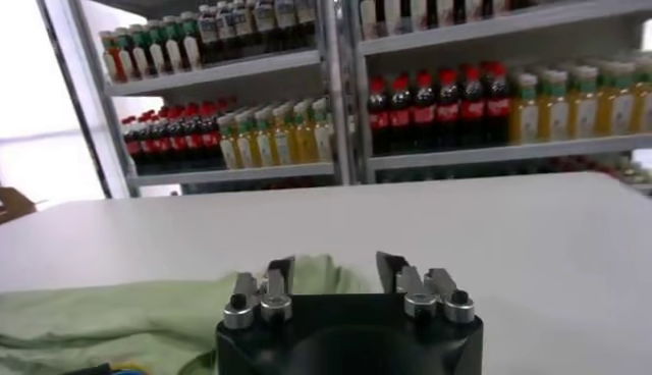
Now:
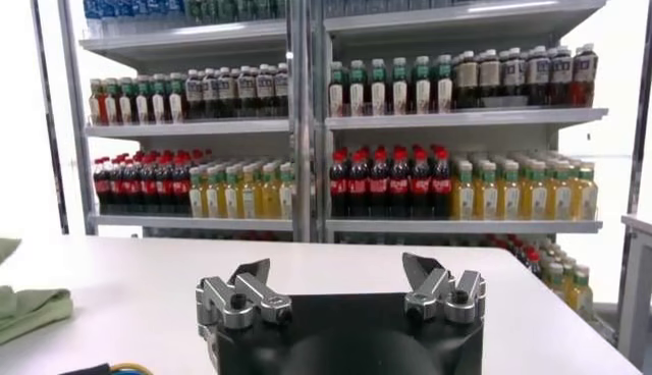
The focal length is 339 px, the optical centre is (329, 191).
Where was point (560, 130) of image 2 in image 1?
[645, 23]
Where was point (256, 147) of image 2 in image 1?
[283, 87]
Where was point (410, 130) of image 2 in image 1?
[458, 45]
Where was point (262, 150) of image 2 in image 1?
[291, 89]
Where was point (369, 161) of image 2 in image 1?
[411, 88]
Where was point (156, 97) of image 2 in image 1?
[170, 43]
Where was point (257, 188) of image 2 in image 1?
[290, 131]
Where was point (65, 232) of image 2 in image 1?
[108, 197]
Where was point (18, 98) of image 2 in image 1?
[39, 66]
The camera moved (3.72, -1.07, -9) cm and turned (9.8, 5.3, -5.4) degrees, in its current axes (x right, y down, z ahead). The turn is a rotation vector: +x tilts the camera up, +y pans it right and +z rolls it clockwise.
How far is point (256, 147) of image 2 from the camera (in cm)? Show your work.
Same point in image 1: (283, 87)
Lens distortion: small
With the camera's turn undone = (283, 87) rotated by (-9.8, -5.3, 5.4) degrees = (260, 142)
Parallax in y = 142 − 147 = -5 px, too small to triangulate
Depth by eye ≈ 156.0 cm
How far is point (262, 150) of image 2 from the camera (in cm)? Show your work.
Same point in image 1: (291, 89)
Lens distortion: small
With the camera's turn undone = (291, 89) rotated by (-9.8, -5.3, 5.4) degrees = (268, 144)
Parallax in x = 268 − 262 = 6 px, too small to triangulate
Depth by eye ≈ 156.0 cm
